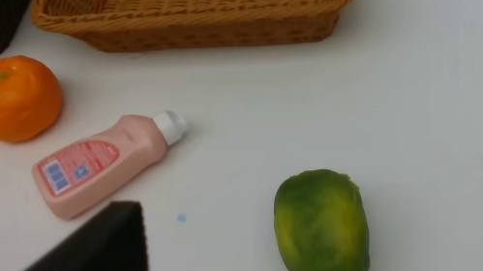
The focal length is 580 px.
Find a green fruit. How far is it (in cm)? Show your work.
Position in the image: (321, 231)
Edge pixels: (277, 242), (367, 224)
Size in the image = √((367 − 277)² + (242 − 224)²) = 92 px
True size ≈ 5.8 cm
Depth = focal length × true size ÷ size in the image = 580 × 5.8 ÷ 92 = 36.6 cm
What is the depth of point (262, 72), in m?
0.540
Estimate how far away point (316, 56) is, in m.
0.547
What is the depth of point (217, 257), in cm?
41.3
